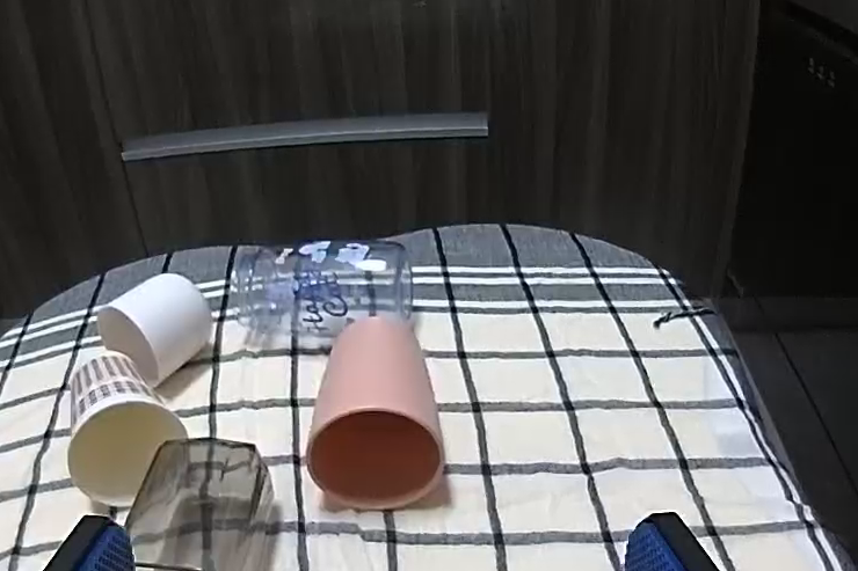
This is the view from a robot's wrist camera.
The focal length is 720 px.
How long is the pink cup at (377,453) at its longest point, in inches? 4.5 in.
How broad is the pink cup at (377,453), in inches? 2.6 in.
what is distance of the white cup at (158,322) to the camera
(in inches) 18.7 in.
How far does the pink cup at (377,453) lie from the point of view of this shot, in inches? 16.1 in.
